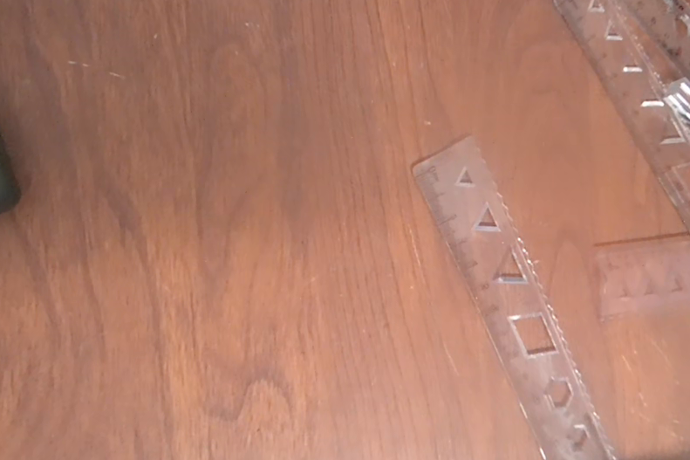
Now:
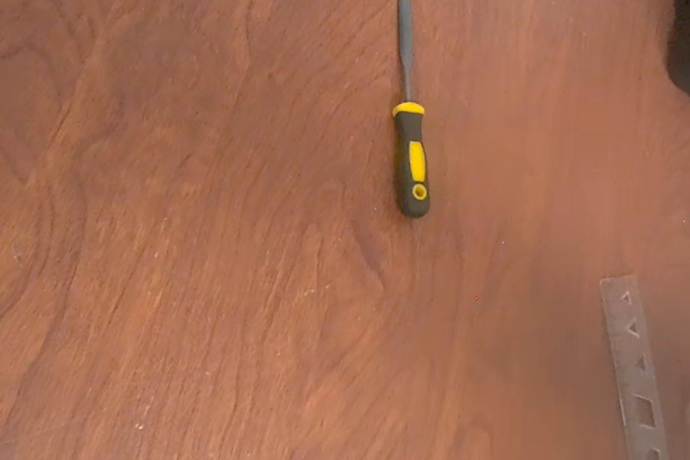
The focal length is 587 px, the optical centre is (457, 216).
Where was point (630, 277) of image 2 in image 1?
[466, 140]
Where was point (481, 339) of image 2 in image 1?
[217, 349]
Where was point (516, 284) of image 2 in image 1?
[260, 236]
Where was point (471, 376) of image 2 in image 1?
[216, 413]
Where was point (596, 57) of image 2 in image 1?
out of view
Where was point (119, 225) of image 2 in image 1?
out of view
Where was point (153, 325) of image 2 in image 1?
out of view
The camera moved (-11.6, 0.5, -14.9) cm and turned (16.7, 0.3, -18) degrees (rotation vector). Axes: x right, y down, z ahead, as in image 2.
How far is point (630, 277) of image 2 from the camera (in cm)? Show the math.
Same point in image 1: (466, 140)
Lens distortion: small
Corrected for the turn = (466, 140) rotated by (-16.7, -0.3, 18) degrees = (459, 316)
Shift in x = 459 - 630 = -171 px
Pixels from centre = 459 - 457 = 2 px
Depth = (focal length · move right - pixels from centre · move ahead) / shift = (587 · (-11.6) - 2 · (-14.9)) / (-171) = (-6809.2 - (-29.8)) / (-171) = -6779.4 / (-171) = 39.6 cm
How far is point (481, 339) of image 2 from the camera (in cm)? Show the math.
Same point in image 1: (217, 349)
Lens distortion: small, but non-square pixels can throw off triangulation
Depth by eye ≈ 33.6 cm
